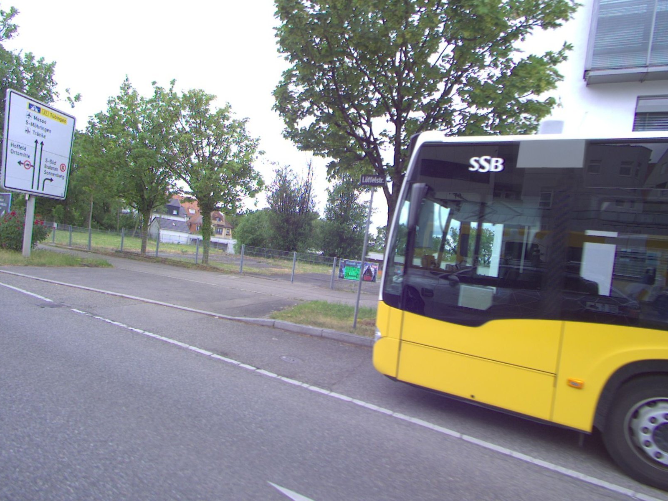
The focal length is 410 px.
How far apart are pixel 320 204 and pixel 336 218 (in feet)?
12.3

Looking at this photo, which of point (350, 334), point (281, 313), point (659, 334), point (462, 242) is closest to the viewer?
point (659, 334)

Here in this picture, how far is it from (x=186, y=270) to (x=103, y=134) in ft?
24.7

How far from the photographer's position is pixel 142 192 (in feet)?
67.0

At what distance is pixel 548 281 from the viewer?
3.75 m

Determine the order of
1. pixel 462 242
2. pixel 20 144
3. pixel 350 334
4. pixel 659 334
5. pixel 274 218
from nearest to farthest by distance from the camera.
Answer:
pixel 659 334, pixel 462 242, pixel 350 334, pixel 20 144, pixel 274 218

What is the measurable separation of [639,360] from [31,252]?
58.7ft

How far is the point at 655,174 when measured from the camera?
340 centimetres

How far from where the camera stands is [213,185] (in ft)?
55.7

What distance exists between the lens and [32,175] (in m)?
13.8

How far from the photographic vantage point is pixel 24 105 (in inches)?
522

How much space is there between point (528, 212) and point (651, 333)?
1.36m

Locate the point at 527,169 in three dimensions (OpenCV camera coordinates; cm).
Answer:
(181, -73, 390)

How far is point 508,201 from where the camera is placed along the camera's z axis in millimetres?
4045

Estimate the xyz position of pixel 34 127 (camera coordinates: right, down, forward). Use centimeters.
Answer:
(-999, -394, 1370)

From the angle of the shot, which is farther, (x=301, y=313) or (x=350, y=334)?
(x=301, y=313)

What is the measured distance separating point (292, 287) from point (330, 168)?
6.14 m

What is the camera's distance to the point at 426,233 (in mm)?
4357

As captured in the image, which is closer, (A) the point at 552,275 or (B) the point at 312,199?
(A) the point at 552,275

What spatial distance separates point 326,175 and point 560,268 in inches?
242

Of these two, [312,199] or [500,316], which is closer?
[500,316]

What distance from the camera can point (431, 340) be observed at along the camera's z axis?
423 centimetres

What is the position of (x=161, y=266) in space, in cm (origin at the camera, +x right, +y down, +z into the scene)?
(-714, 66, 1690)
